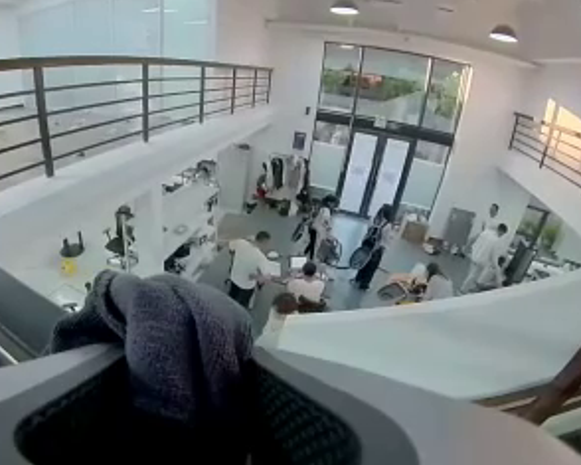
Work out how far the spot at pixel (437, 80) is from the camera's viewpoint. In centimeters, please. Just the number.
639.0
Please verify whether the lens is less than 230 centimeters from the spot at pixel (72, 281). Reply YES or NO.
NO.
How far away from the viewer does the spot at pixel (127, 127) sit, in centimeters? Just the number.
261.6
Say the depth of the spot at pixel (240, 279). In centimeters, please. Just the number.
386.8
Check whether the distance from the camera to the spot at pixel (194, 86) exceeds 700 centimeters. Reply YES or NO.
NO.
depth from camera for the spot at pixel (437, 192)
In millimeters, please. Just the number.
7417
